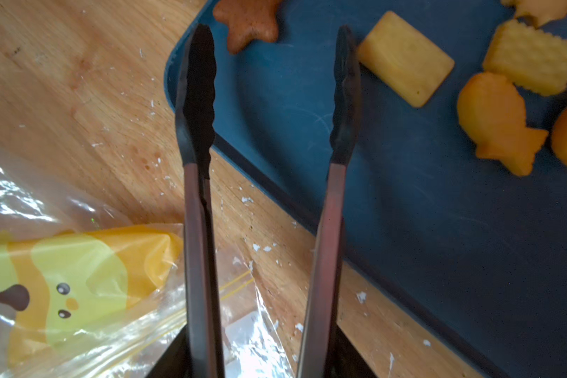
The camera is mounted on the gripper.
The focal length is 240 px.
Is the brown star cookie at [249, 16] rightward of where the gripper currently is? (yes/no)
no
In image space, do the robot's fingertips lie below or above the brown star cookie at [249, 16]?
below
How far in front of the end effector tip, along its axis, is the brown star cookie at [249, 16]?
137 mm
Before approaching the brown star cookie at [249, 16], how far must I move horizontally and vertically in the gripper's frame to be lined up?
left: 10 mm, up: 121 mm
